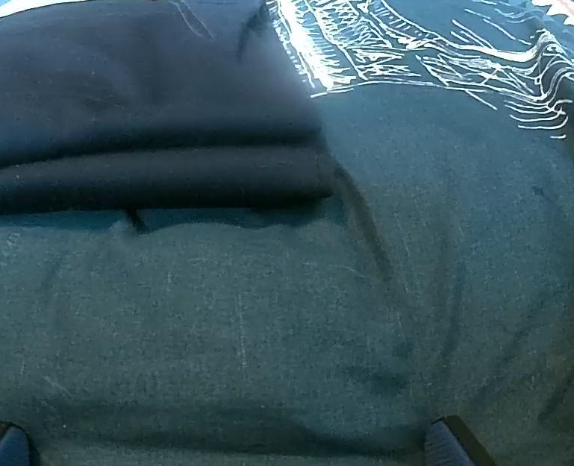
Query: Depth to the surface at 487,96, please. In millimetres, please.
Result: 180 mm
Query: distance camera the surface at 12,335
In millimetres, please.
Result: 97 mm
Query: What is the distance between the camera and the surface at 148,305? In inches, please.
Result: 4.2 in
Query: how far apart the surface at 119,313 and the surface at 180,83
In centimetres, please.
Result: 9.2 cm
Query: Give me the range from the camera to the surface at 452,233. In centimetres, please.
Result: 12.4 cm
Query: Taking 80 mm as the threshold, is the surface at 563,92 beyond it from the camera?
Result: Yes
